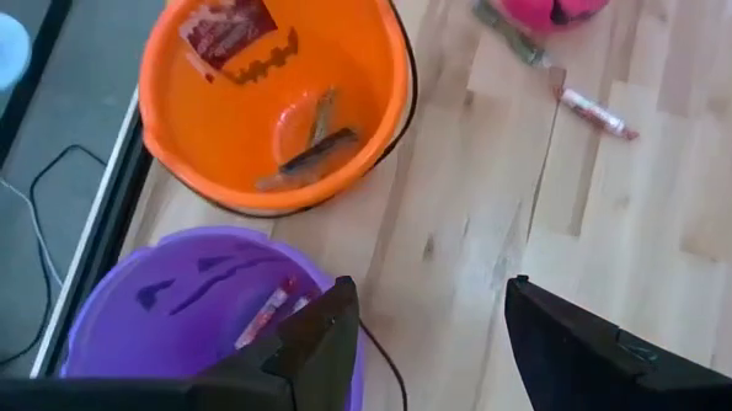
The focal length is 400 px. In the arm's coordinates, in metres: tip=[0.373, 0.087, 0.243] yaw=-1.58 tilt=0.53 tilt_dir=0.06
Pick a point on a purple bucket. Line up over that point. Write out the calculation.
Purple bucket: pixel (135, 307)
Going straight down, the gripper lands at: (421, 296)
Offset right in the image ≈ -0.189 m
Offset up in the image ≈ -0.007 m
Image right, in the arm's axes = (cos(yaw), sin(yaw)) = (cos(-1.58), sin(-1.58)) = (-0.009, -1.000)
Image up, in the arm's axes = (-sin(yaw), cos(yaw)) = (1.000, -0.009)
Move = offset right × image right + offset up × image up = -0.189 × (-0.009, -1.000) + (-0.007) × (1.000, -0.009) = (-0.005, 0.189) m
Goal = tip + move = (0.373, 0.087) + (-0.005, 0.189) = (0.368, 0.276) m
Distance to move = √((-0.005)² + 0.189²) = 0.189 m
Already lined up (within 0.02 m)? 0.189 ≥ 0.02, so no
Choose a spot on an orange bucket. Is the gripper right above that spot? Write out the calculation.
Orange bucket: pixel (185, 123)
Going straight down, the gripper lands at: (421, 296)
Offset right in the image ≈ -0.158 m
Offset up in the image ≈ 0.115 m
Image right, in the arm's axes = (cos(yaw), sin(yaw)) = (cos(-1.58), sin(-1.58)) = (-0.009, -1.000)
Image up, in the arm's axes = (-sin(yaw), cos(yaw)) = (1.000, -0.009)
Move = offset right × image right + offset up × image up = -0.158 × (-0.009, -1.000) + 0.115 × (1.000, -0.009) = (0.116, 0.157) m
Goal = tip + move = (0.373, 0.087) + (0.116, 0.157) = (0.489, 0.244) m
Distance to move = √(0.116² + 0.157²) = 0.195 m
Lined up (within 0.02 m)? 0.195 ≥ 0.02, so no
